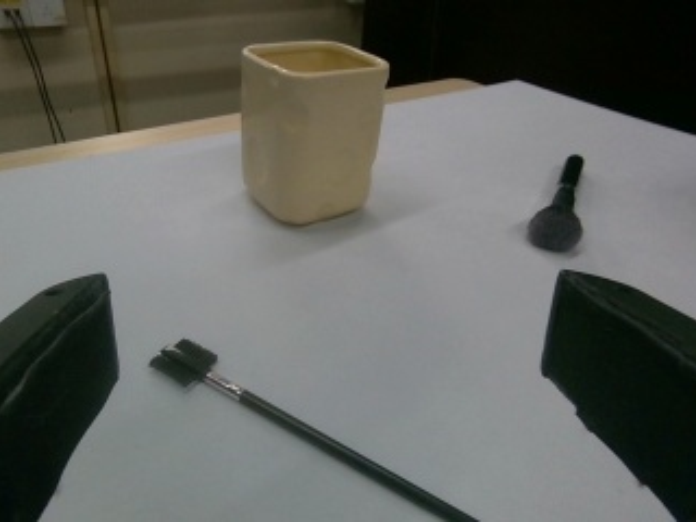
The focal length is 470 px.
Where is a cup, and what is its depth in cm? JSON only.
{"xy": [312, 81], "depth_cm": 27.6}
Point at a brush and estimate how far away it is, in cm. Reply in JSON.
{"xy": [185, 362], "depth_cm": 23.2}
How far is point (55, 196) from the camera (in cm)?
36.7
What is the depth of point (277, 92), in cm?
28.5
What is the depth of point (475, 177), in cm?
42.1
